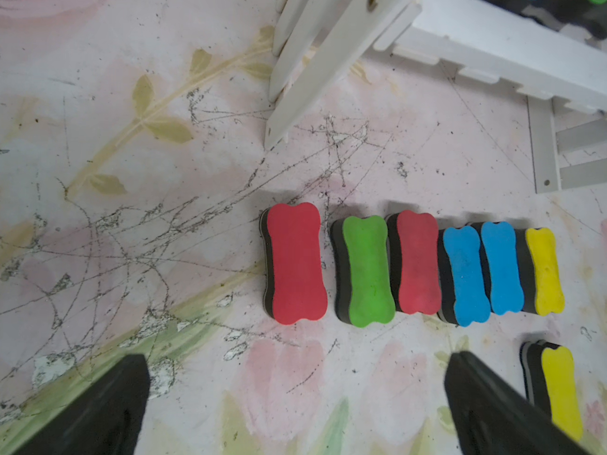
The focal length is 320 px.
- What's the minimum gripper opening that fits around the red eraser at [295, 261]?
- roughly 3.5 centimetres
